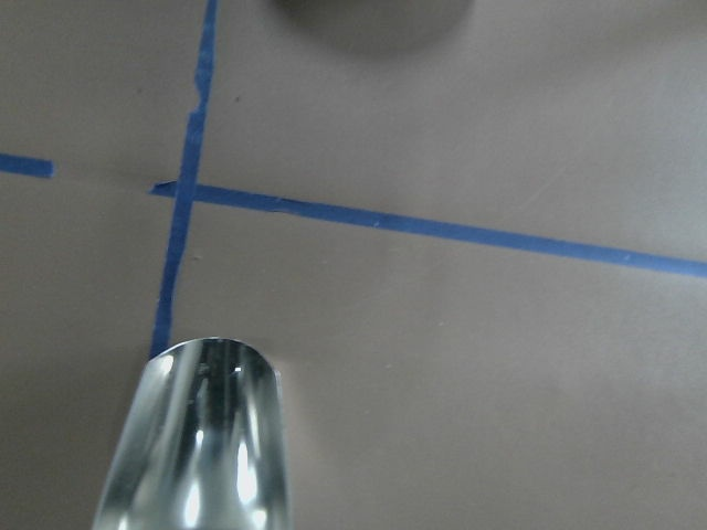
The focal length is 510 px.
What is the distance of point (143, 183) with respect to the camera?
294 millimetres

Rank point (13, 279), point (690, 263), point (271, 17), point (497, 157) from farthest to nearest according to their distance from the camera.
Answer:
point (690, 263) → point (497, 157) → point (271, 17) → point (13, 279)

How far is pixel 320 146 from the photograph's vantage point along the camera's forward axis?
1.016 feet

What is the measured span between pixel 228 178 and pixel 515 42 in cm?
20.3

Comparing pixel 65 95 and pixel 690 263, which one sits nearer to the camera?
pixel 65 95

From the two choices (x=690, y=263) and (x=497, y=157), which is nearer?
(x=497, y=157)

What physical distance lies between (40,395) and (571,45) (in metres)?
0.389

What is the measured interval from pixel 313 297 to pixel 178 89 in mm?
145

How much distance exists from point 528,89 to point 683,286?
171 millimetres

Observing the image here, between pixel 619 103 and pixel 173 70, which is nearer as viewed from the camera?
pixel 173 70

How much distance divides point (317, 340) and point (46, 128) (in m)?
0.195

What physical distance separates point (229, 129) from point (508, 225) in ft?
0.601

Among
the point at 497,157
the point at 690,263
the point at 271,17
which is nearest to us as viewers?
the point at 271,17

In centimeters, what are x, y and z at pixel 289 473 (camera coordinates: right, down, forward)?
(-3.9, 12.6, 30.6)

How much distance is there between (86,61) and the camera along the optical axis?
29.0cm

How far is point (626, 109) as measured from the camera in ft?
1.121

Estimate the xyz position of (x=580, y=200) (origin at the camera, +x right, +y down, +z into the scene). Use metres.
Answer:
(0.148, -0.041, 0.336)

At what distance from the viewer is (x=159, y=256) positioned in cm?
29.5

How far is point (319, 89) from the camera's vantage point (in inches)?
12.19

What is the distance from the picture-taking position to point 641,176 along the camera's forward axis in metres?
0.343

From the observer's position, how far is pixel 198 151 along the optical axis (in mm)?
299

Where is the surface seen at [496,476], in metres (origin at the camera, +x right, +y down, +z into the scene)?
(0.090, 0.136, 0.326)

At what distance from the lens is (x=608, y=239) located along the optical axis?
33.9 cm
